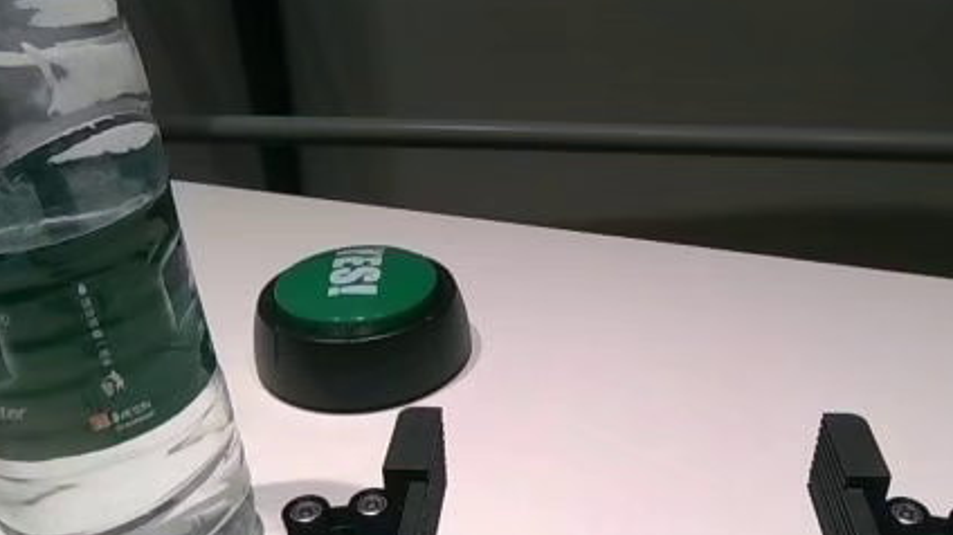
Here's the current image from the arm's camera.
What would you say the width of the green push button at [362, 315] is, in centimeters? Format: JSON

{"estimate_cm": 8.3}

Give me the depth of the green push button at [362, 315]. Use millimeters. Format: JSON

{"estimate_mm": 327}

